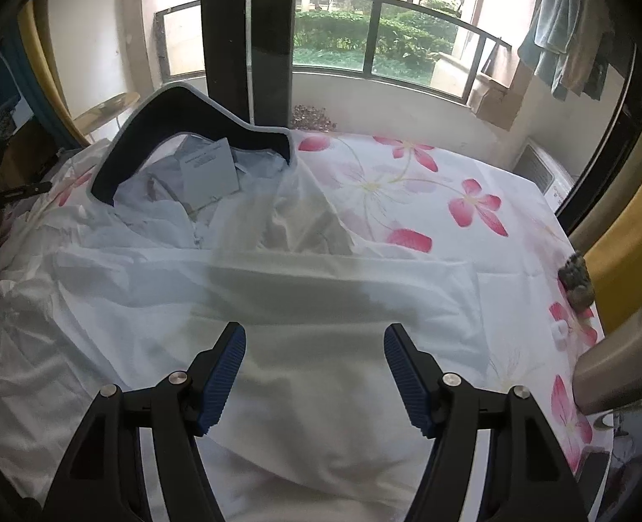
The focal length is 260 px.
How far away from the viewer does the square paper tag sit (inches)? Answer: 9.7 inches
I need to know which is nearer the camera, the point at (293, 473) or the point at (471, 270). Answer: The point at (293, 473)
